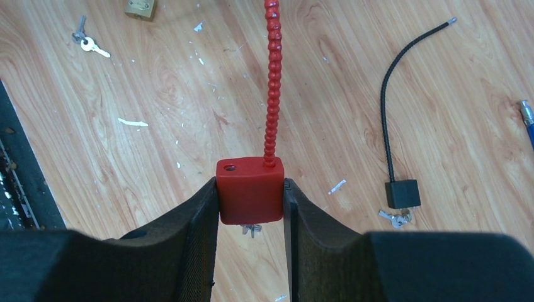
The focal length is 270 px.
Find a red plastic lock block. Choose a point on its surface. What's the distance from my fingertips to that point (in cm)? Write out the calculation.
Where the fingertips would meet: at (253, 185), depth ≈ 14.9 cm
Red plastic lock block: at (249, 182), depth ≈ 12.8 cm
Ahead = object depth − fingertip depth = 12.8 − 14.9 = -2.1 cm
Right of the fingertips ≈ -0.1 cm
Down from the fingertips ≈ -0.4 cm
Straight-line distance = √(ahead² + right² + down²) = √((-2.1)² + (-0.1)² + (-0.4)²) = 2.1 cm
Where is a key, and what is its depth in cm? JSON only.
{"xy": [89, 46], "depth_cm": 31.0}
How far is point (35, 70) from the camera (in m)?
0.305
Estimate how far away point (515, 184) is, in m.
0.344
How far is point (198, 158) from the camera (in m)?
0.313
